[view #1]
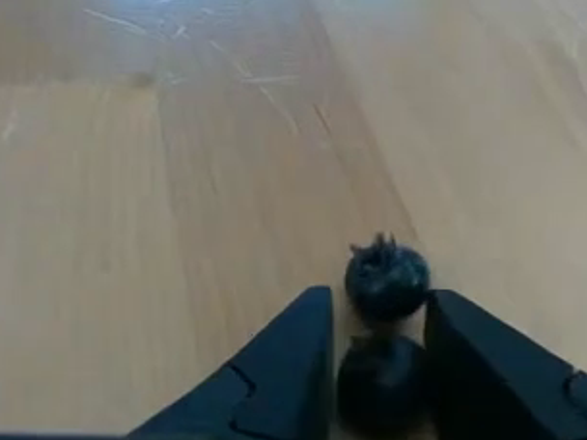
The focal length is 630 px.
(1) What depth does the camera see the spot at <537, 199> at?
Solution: From the viewpoint of this photo, the spot at <537, 199> is 130 mm away.
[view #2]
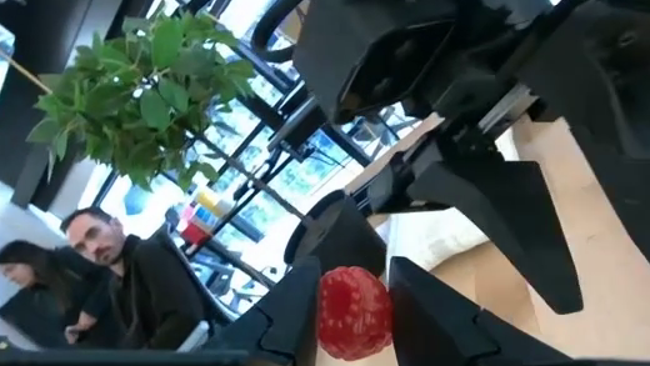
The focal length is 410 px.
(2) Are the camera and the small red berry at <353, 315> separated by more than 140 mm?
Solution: No
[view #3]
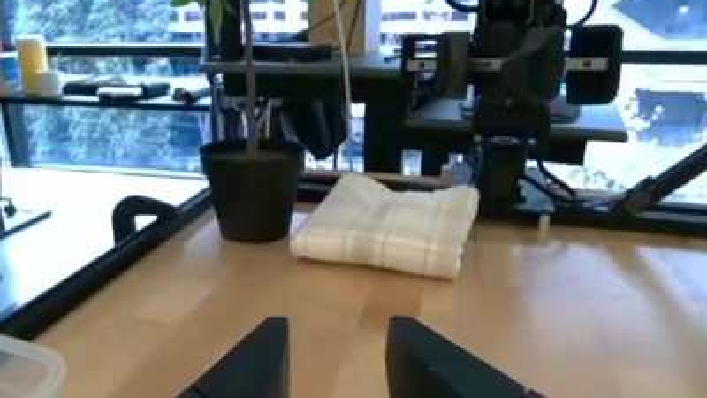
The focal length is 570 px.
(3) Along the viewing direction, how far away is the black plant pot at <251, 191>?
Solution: The black plant pot at <251, 191> has a depth from the camera of 607 mm.
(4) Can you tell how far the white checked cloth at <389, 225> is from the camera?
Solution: The picture puts the white checked cloth at <389, 225> at a depth of 585 mm.
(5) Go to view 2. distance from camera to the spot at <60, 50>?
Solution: The spot at <60, 50> sits 3081 mm from the camera.
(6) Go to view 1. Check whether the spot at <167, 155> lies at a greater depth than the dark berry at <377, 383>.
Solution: Yes
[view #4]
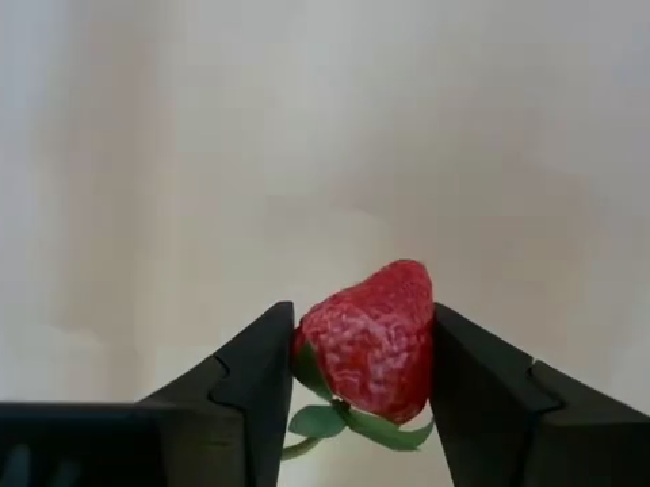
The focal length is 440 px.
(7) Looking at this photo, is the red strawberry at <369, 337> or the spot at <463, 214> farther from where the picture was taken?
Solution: Looking at the red strawberry at <369, 337> and the spot at <463, 214>, the one further back is the spot at <463, 214>.
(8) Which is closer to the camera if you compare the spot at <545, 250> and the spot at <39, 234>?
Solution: Comparing the spot at <545, 250> with the spot at <39, 234>, the nearer to the camera is the spot at <545, 250>.
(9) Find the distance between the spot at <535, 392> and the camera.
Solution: Seen from the camera, the spot at <535, 392> lies at a depth of 64 mm.
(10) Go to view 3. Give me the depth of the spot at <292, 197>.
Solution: The spot at <292, 197> is at a depth of 643 mm.
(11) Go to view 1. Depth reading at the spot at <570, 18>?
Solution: Looking through the camera, the spot at <570, 18> is about 173 mm away.
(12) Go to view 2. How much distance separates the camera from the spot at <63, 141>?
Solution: Looking through the camera, the spot at <63, 141> is about 399 mm away.
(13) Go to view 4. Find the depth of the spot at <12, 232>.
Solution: From the lens, the spot at <12, 232> is about 187 mm away.
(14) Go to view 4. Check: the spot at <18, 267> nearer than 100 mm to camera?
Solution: No
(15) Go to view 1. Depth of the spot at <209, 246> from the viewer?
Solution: The spot at <209, 246> appears at a camera distance of 119 mm.
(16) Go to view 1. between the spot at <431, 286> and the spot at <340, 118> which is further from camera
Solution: When the spot at <431, 286> and the spot at <340, 118> are compared by camera distance, the farther is the spot at <340, 118>.
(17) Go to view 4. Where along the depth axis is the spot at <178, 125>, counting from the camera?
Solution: The scene depth at the spot at <178, 125> is 169 mm.
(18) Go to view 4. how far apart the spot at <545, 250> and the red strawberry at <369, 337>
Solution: Between the spot at <545, 250> and the red strawberry at <369, 337>, the distance is 100 mm.
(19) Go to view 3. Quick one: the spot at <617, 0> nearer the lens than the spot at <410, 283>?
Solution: No
